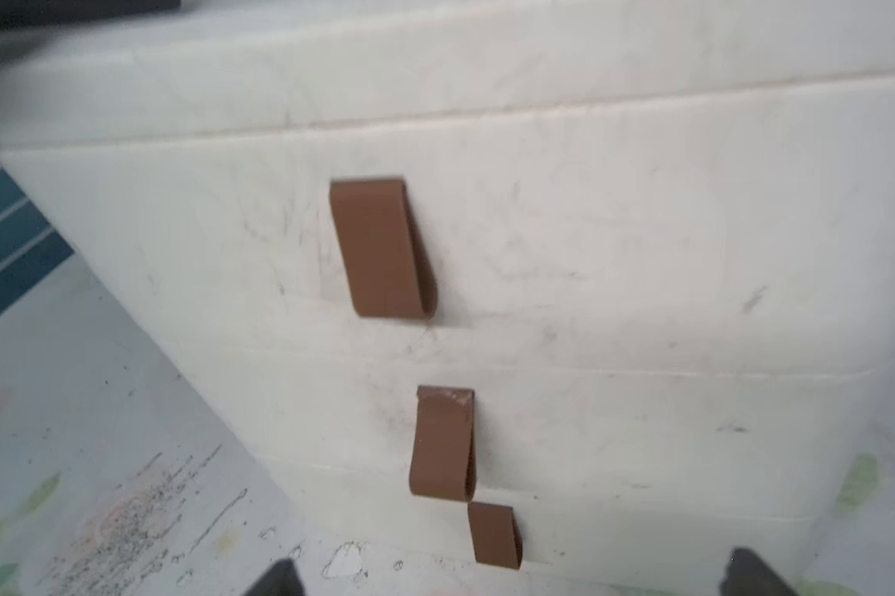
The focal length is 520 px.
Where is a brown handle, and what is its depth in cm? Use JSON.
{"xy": [391, 284], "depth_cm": 13.9}
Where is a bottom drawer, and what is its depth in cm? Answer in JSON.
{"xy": [613, 541], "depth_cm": 22.7}
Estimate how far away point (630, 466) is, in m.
0.192
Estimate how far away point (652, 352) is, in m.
0.152
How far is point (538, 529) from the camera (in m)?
0.234
